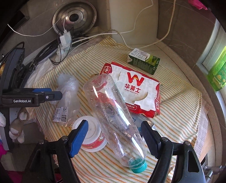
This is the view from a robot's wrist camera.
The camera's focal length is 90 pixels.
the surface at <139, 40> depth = 0.380 m.
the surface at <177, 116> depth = 0.189 m.
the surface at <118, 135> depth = 0.102 m.
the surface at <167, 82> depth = 0.264 m.
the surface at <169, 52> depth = 0.350 m.
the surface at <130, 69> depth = 0.207 m.
